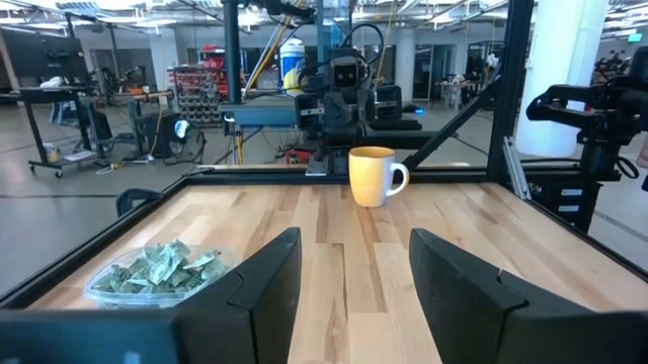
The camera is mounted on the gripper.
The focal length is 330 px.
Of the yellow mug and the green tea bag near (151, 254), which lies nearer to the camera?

green tea bag

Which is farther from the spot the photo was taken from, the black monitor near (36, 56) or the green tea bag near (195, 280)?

black monitor

